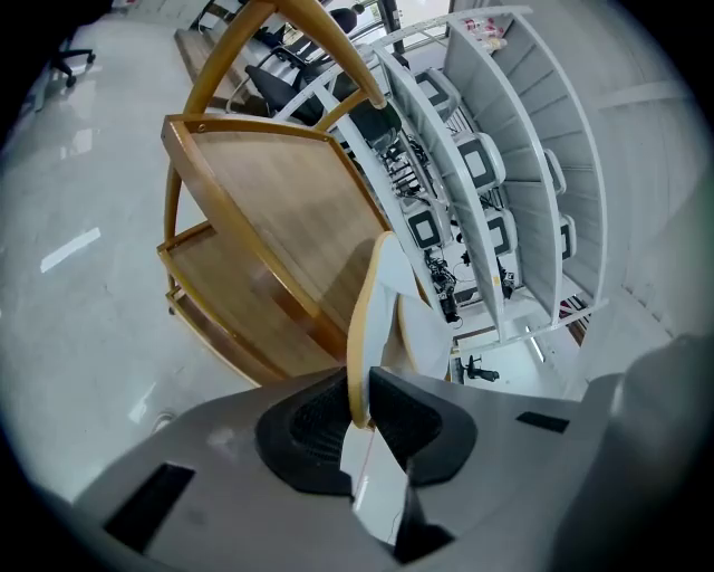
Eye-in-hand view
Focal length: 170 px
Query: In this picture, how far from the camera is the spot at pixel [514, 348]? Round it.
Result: Roughly 362cm from the viewpoint.
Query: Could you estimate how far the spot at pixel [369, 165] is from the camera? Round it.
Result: Looks like 75cm.
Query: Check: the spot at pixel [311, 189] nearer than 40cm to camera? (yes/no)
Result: yes
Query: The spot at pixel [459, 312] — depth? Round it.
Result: Roughly 157cm.
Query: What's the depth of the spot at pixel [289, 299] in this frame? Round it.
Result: Somewhere near 11cm.
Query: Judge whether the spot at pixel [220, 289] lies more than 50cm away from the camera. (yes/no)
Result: no
